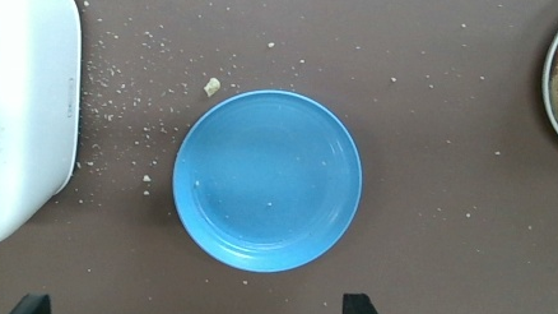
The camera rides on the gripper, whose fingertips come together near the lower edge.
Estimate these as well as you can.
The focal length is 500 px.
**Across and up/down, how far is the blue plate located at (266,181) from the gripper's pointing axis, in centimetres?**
right 5.0cm, down 3.9cm

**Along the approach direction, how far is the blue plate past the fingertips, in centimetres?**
36.9cm

